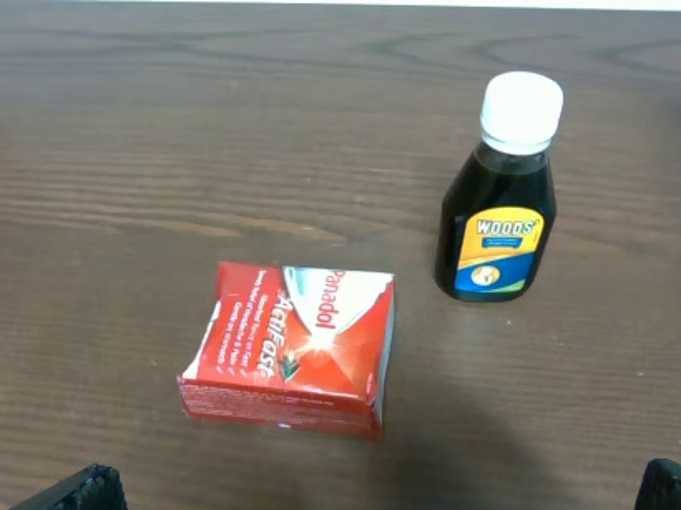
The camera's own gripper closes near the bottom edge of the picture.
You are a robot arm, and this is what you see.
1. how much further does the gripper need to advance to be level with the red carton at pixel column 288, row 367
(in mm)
113 mm.
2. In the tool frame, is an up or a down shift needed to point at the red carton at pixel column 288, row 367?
Down.
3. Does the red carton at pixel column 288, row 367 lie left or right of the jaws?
Left.
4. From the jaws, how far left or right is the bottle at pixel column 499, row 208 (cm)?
Right: 5.7 cm.
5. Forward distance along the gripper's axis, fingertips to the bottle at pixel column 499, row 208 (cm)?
15.8 cm.
